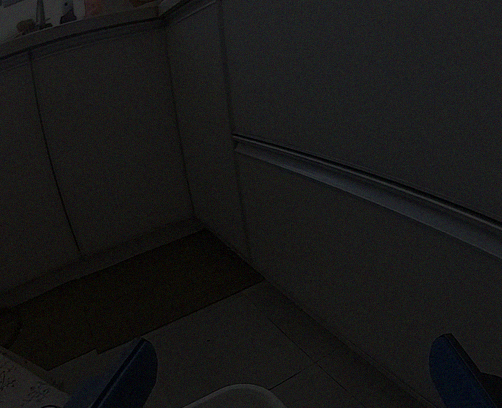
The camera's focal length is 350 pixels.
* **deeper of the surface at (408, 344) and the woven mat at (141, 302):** woven mat at (141, 302)
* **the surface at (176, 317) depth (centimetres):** 84.3
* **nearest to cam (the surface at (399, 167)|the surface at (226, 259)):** surface at (399, 167)
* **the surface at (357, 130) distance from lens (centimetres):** 43.1
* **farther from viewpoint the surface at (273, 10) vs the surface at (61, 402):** surface at (273, 10)
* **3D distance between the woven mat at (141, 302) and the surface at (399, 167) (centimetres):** 78.5
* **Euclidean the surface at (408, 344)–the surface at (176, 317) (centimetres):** 58.2
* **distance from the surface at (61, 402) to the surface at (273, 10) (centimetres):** 62.2
